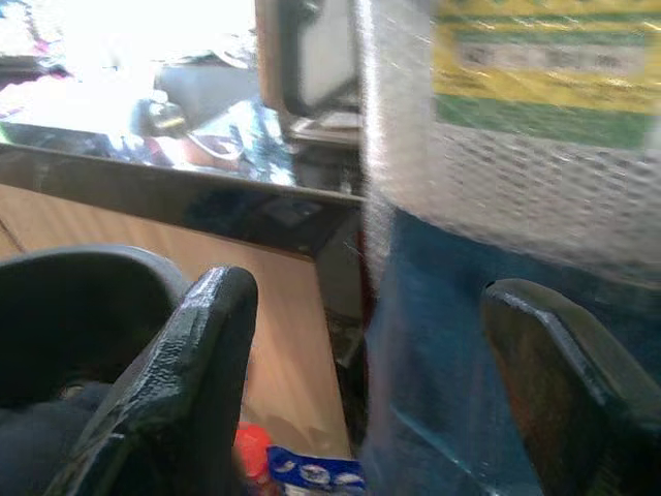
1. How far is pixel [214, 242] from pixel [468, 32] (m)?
They're about 0.52 m apart.
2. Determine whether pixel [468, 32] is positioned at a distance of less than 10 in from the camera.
yes
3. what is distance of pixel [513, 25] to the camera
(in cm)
Looks like 16 cm.
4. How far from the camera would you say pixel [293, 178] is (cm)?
It's roughly 49 cm from the lens.
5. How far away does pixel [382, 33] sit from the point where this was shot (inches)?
That's 8 in.
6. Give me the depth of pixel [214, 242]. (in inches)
I'd say 25 in.
